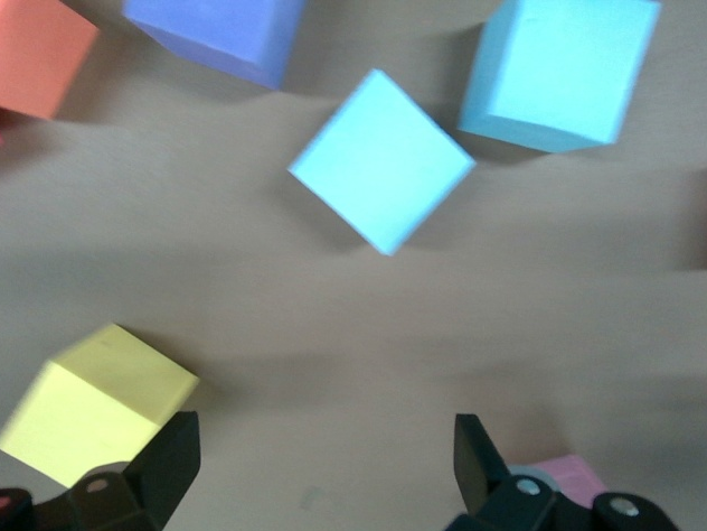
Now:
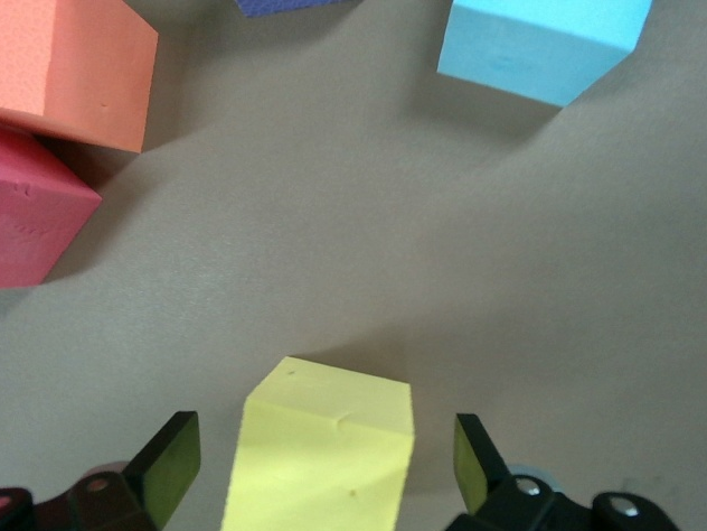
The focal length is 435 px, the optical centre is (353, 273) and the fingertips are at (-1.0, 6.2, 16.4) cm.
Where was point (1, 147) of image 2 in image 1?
out of view
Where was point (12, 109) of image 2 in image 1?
out of view
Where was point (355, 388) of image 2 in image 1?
[147, 370]
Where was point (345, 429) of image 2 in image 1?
[113, 404]
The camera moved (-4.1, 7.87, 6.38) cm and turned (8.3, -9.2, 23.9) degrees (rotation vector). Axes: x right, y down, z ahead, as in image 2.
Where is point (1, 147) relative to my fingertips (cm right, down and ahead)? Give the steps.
Same point in image 1: out of view, so can't triangulate
Estimated depth ≈ 18.6 cm
Right of the camera ≈ -15.2 cm
Down from the camera ≈ -5.5 cm
Offset = (right, down, depth) - fingertips = (-15.2, -5.5, 18.6) - (-1.0, 6.2, 16.4) = (-14.2, -11.7, 2.2) cm
Is that point where the fingertips would close? no
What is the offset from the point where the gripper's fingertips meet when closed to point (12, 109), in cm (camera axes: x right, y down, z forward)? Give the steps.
Same point in image 1: out of view, so can't triangulate
Estimated depth ≈ 15.9 cm
Right of the camera ≈ -12.6 cm
Down from the camera ≈ -6.1 cm
Offset = (right, down, depth) - fingertips = (-12.6, -6.1, 15.9) - (-1.0, 6.2, 16.4) = (-11.6, -12.3, -0.5) cm
Is that point where the fingertips would close? no
